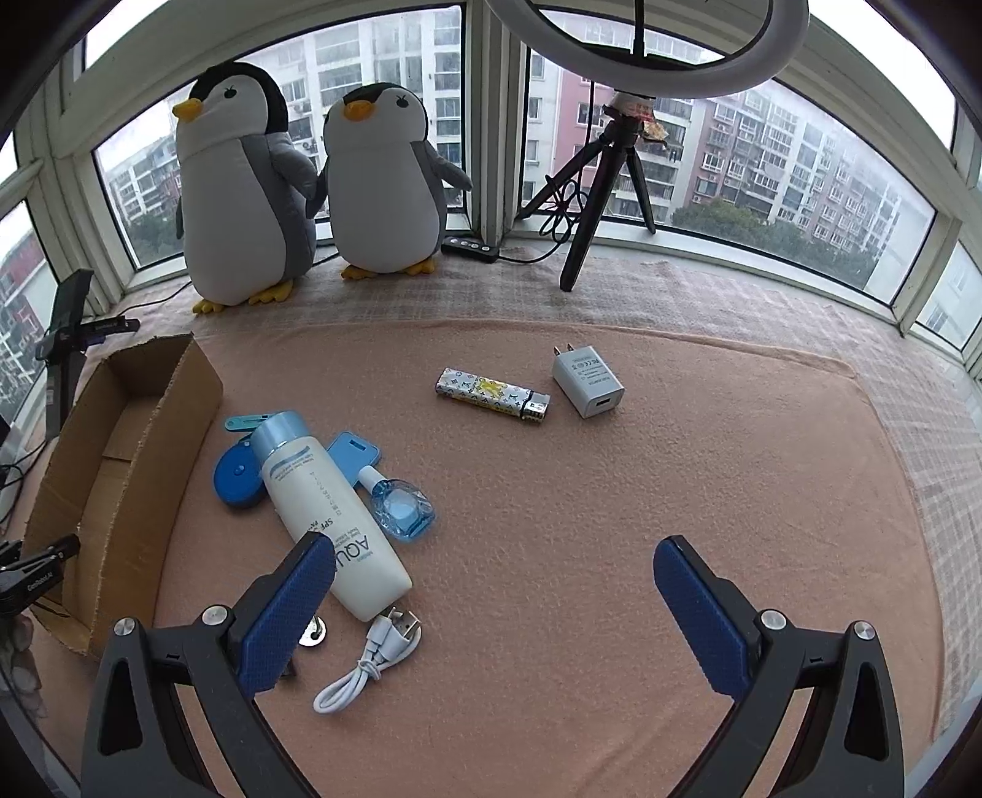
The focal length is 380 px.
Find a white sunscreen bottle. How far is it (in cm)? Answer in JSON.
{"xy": [312, 494], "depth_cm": 19.5}
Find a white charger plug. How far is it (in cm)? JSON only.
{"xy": [581, 372], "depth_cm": 26.7}
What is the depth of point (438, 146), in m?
0.365
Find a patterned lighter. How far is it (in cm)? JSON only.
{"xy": [523, 402], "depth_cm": 26.5}
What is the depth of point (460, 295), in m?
0.361
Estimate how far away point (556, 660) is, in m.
0.175
